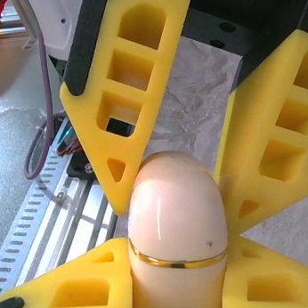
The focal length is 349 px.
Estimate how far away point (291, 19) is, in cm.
8.9
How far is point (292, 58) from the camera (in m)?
0.084
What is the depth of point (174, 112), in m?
0.526
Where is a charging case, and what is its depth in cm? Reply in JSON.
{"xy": [178, 221], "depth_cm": 7.2}
